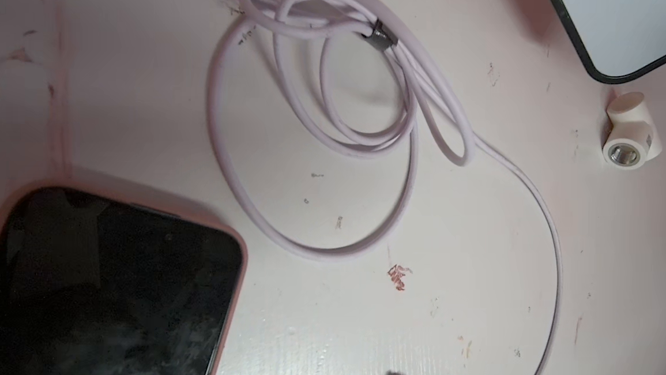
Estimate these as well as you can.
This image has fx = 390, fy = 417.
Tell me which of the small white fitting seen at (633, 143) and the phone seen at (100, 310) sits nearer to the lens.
The phone is in front.
